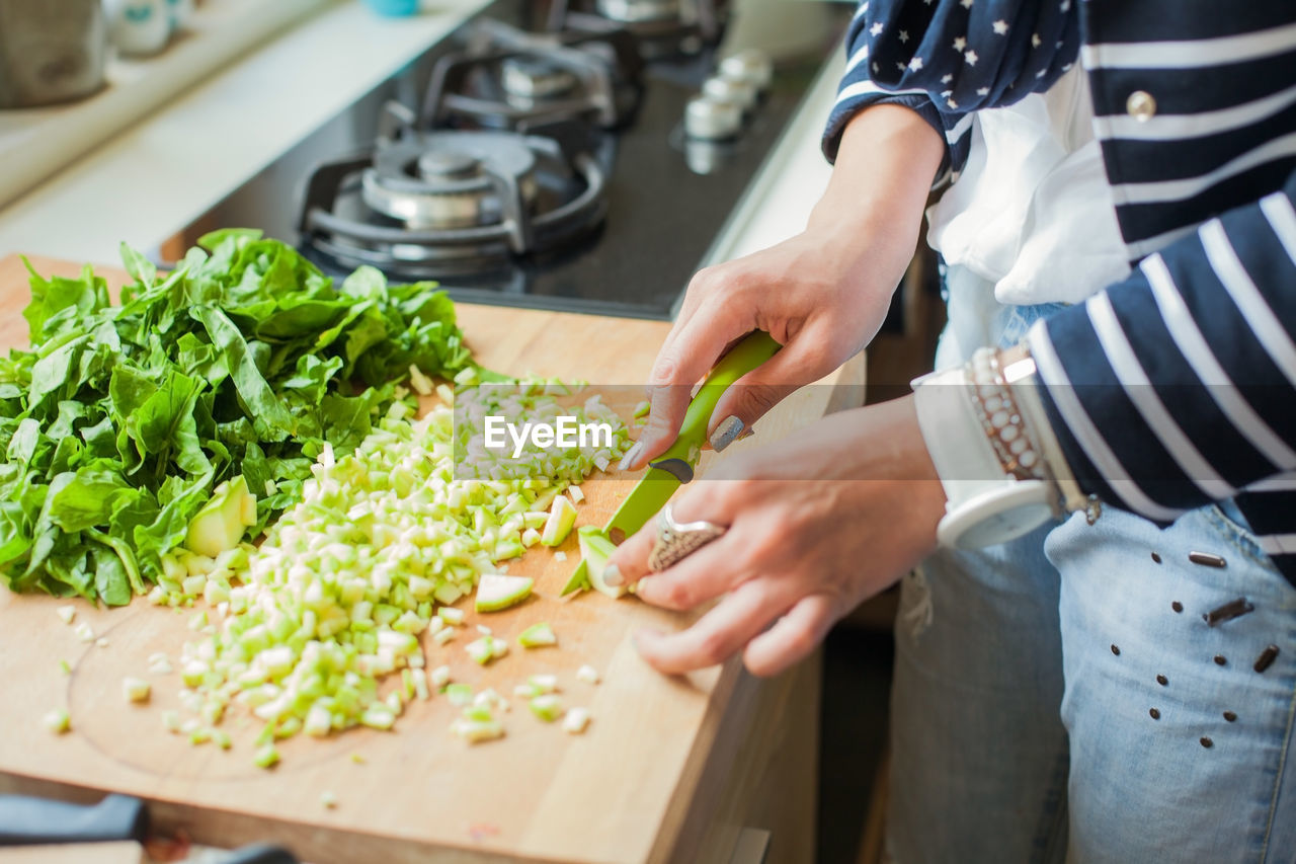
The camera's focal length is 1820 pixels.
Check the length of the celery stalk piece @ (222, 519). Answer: ~5 cm
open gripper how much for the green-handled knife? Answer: ~2 cm
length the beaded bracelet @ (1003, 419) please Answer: ~7 cm
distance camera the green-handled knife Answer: ~101 cm
